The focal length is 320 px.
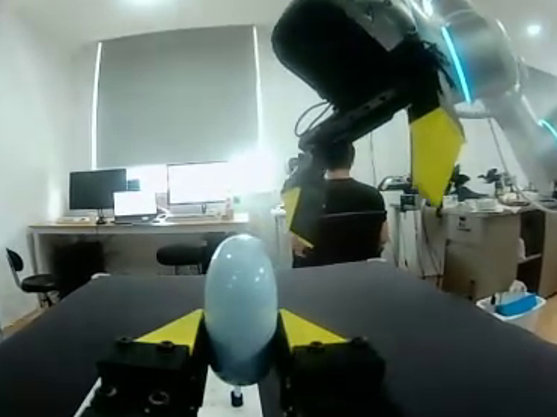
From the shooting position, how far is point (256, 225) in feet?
8.577

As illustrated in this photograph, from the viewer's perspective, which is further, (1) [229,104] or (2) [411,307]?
(1) [229,104]

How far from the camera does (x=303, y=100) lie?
9.087ft

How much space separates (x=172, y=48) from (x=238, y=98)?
815 millimetres

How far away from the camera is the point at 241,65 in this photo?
266.5 centimetres

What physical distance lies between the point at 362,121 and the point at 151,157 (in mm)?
2665

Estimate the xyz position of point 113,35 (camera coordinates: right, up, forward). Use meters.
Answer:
(-1.530, 1.655, 2.387)

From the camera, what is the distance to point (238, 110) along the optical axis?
268.0 cm

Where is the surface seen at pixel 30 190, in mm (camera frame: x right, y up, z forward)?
(-1893, 119, 1894)

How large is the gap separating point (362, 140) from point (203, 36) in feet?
5.893

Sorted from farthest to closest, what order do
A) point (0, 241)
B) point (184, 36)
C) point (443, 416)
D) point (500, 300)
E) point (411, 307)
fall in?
point (184, 36)
point (0, 241)
point (500, 300)
point (411, 307)
point (443, 416)

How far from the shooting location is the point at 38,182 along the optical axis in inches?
78.37

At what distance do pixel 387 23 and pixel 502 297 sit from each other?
62.42 inches

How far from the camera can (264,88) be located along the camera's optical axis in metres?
2.707

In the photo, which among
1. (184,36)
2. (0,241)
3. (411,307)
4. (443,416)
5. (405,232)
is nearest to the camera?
(443,416)

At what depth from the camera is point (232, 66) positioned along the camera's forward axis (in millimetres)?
2654

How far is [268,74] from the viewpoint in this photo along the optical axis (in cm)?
270.8

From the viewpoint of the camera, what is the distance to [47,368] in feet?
0.814

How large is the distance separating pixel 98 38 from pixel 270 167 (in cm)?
210.8

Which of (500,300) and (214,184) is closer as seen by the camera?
(500,300)

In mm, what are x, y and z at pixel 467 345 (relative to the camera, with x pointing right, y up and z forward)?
(223, -159, 296)

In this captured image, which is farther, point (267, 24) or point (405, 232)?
point (267, 24)

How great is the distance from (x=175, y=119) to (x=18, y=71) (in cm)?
144.9
